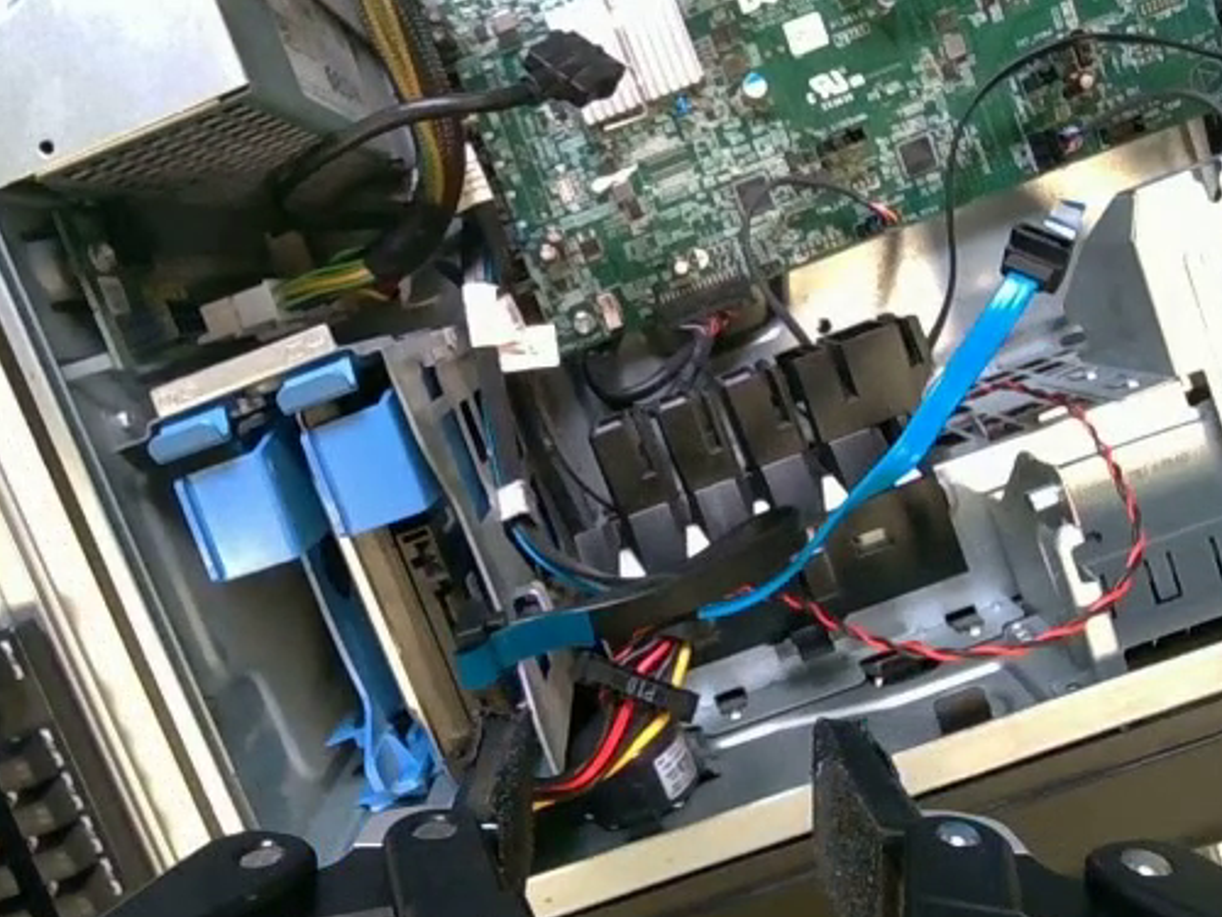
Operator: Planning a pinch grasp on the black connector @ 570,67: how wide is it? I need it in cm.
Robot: 2.6 cm
